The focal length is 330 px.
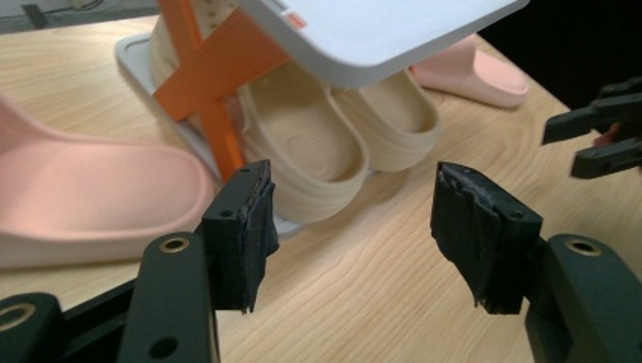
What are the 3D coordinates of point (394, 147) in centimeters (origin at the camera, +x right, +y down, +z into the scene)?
(6.4, -3.0, 28.8)

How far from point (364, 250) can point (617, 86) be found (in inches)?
10.06

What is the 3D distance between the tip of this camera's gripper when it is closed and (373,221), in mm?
193

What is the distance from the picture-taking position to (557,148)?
0.46 meters

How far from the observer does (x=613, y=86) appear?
27.8 cm

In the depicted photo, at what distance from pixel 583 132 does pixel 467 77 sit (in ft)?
0.61

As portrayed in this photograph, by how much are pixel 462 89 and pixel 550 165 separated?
0.15m

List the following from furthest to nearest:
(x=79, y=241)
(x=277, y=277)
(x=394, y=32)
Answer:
1. (x=277, y=277)
2. (x=79, y=241)
3. (x=394, y=32)

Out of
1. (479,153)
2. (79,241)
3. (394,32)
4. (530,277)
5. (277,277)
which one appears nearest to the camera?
(530,277)

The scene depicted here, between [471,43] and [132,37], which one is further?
[471,43]

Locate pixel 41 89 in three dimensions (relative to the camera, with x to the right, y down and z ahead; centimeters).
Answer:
(-24.1, -7.9, 28.1)

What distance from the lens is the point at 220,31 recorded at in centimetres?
17.0

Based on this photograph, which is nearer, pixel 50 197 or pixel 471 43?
pixel 50 197

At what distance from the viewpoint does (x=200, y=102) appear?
226 mm

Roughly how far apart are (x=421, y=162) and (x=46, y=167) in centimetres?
33.0

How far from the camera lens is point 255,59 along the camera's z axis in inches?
6.42

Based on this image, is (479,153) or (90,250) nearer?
(90,250)

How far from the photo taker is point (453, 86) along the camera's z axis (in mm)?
438

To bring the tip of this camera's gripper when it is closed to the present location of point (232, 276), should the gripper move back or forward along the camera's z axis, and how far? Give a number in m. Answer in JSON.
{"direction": "back", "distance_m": 0.039}

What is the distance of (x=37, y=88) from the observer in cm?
28.0

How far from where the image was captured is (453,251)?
3.54 inches

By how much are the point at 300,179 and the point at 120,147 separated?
137mm

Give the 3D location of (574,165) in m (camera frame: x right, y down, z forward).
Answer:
(0.189, -0.012, 0.243)

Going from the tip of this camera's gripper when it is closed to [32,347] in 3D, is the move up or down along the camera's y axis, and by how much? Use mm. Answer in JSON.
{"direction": "down", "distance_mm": 17}

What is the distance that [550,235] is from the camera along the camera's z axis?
355mm

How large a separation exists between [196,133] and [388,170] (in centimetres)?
17.5

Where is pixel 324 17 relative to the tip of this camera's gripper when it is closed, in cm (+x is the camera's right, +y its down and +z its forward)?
(-0.8, -8.2, 3.4)
